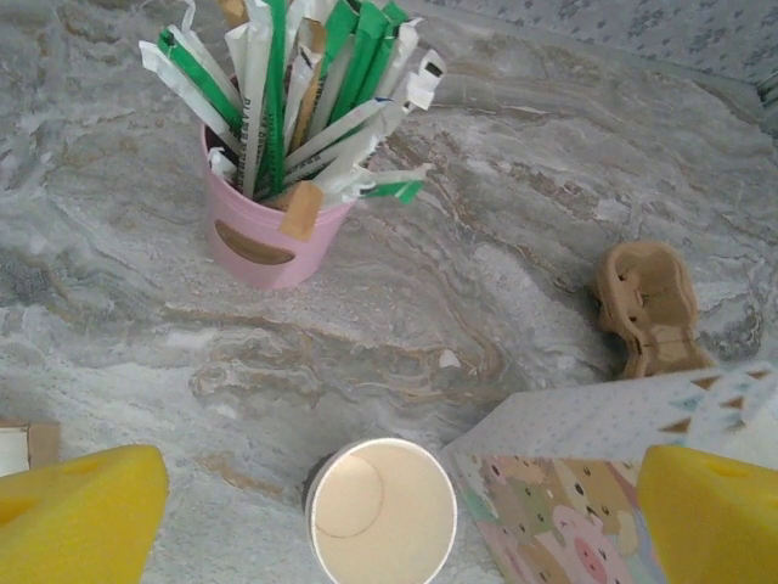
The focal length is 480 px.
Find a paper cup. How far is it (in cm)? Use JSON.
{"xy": [379, 499], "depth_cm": 37.6}
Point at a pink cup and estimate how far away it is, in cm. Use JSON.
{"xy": [265, 258], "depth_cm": 34.1}
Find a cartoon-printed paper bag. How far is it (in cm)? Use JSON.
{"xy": [543, 473], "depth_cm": 29.0}
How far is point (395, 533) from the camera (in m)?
0.33
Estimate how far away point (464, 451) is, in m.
0.38
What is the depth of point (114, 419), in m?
0.35
